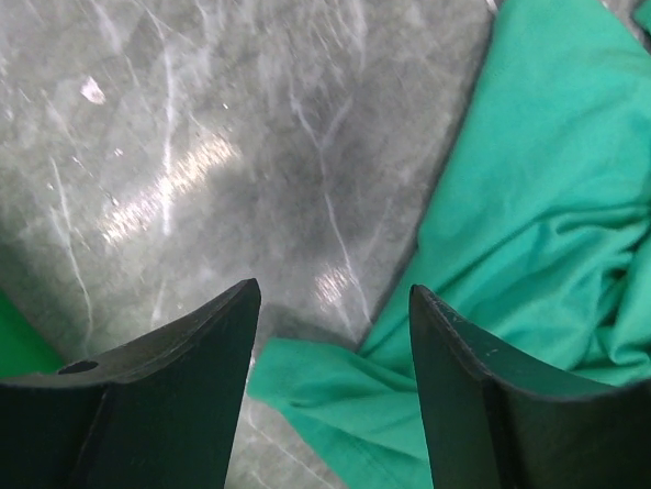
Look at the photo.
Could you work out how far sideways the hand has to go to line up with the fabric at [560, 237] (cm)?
10.8 cm to the right

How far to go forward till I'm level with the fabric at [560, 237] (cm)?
5.5 cm

